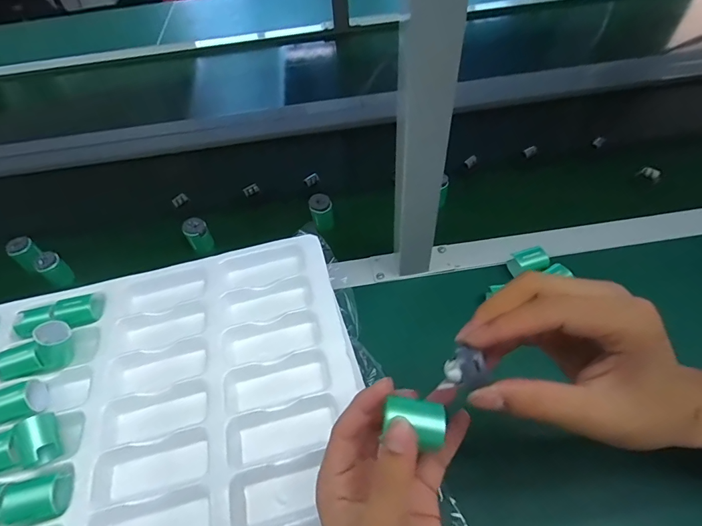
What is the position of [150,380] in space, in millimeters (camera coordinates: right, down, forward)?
(-186, 109, 366)

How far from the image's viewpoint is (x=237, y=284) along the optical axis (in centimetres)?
42.1

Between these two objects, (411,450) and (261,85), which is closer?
(411,450)

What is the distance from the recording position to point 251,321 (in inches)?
15.57

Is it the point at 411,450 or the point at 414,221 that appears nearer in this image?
the point at 411,450

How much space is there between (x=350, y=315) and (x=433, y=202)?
15.0 centimetres

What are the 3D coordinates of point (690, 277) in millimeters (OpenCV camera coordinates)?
(400, 17, 468)

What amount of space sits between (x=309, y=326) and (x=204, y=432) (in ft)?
0.421

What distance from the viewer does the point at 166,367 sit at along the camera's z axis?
373 millimetres

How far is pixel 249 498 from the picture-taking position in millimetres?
309

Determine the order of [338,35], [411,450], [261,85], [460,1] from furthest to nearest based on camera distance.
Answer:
1. [338,35]
2. [261,85]
3. [460,1]
4. [411,450]

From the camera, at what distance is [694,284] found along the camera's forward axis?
467 millimetres

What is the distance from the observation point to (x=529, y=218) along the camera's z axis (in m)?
0.844

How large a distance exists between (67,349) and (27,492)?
0.129 m

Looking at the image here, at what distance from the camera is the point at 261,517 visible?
30.1 centimetres

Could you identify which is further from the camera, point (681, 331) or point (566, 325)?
point (681, 331)

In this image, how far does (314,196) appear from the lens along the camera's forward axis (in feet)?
1.780

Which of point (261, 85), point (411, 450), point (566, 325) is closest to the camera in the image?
point (566, 325)

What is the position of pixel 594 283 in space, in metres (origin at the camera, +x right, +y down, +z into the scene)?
(0.136, 0.012, 0.221)

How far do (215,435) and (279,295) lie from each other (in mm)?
142

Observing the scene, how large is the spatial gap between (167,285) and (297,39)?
2.456 ft

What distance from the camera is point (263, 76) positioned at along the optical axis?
0.846 m

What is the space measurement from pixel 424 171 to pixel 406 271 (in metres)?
0.140
